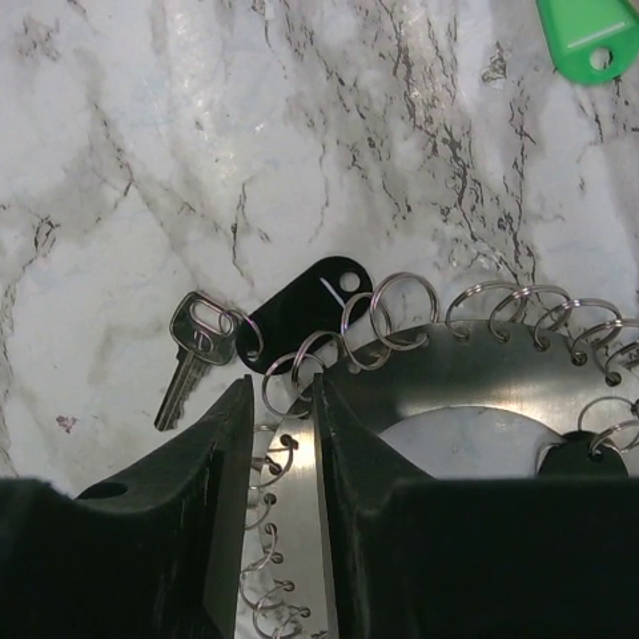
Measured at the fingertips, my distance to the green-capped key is 5.0 in.
